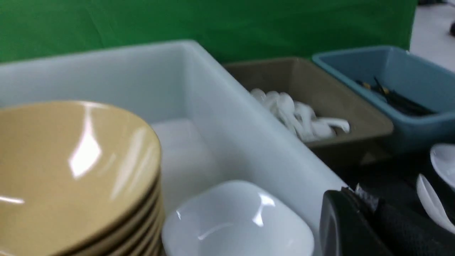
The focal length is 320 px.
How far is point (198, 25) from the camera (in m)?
0.677
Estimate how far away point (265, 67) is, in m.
0.736
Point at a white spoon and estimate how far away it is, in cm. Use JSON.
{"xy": [430, 201], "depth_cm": 45.2}
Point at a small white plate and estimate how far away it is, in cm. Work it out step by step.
Pixel: (233, 221)
Opposite edges: (167, 218), (300, 218)
Apparent size = 300 - 167 = 133 px
Real size: about 13.3 cm
Distance from the camera = focal length * real size / apparent size = 320 * 13.3 / 133 = 32.0 cm
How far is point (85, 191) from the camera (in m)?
0.377
